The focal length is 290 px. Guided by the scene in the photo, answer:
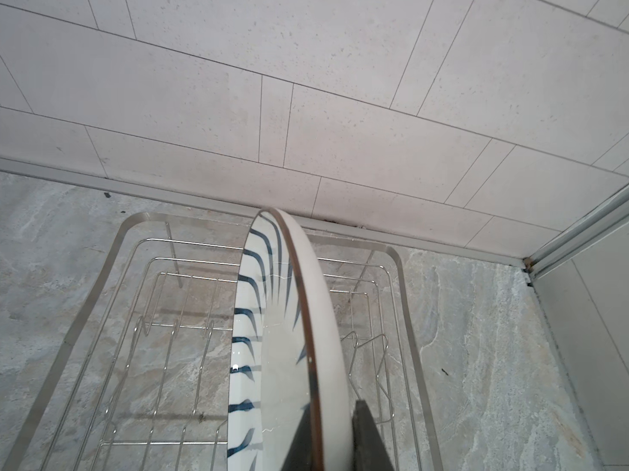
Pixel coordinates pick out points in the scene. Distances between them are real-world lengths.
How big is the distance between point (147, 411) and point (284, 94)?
0.37m

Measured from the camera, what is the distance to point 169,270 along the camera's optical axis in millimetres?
402

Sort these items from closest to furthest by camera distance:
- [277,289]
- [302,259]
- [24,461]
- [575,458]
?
[302,259] < [277,289] < [24,461] < [575,458]

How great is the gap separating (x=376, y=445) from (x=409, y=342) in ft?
1.22

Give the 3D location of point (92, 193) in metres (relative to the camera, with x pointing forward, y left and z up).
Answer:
(0.449, 0.326, 0.057)

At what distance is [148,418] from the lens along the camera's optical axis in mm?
303

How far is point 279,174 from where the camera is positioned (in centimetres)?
46.7

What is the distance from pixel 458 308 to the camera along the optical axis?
1.483ft

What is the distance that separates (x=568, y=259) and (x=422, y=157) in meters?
0.36

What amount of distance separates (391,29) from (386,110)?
8.4 cm

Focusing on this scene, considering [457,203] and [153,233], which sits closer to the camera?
[153,233]

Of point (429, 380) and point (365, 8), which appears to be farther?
point (429, 380)

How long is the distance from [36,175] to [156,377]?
349 mm

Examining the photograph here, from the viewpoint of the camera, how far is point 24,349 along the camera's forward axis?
1.051 feet

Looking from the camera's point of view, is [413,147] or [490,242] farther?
[490,242]

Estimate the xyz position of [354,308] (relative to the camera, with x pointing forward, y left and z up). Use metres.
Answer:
(0.420, -0.060, -0.104)

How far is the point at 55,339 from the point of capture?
1.087 ft

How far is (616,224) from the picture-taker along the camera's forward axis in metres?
0.44

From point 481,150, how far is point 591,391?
412 mm

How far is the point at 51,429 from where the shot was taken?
285mm

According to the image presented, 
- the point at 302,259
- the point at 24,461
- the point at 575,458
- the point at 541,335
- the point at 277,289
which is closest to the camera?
the point at 302,259

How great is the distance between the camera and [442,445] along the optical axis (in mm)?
335

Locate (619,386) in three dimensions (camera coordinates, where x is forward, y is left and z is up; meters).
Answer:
(0.399, -0.465, -0.214)
